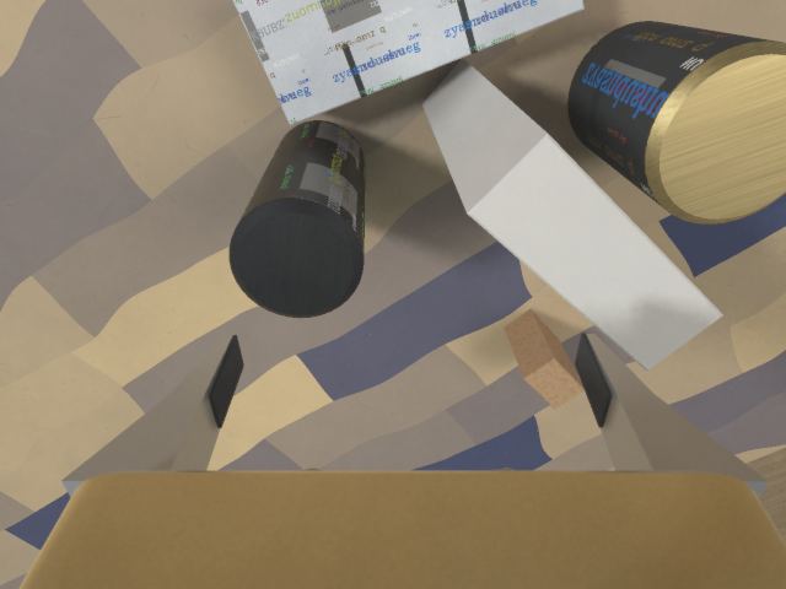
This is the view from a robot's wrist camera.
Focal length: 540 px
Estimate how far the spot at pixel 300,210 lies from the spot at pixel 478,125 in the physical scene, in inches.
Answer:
3.0 in
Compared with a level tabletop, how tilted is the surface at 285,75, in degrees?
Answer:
0 deg
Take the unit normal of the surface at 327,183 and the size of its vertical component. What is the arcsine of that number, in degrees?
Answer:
0 deg
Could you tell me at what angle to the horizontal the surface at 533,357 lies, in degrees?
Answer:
90 deg
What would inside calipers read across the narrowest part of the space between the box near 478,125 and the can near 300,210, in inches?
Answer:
1.7 in
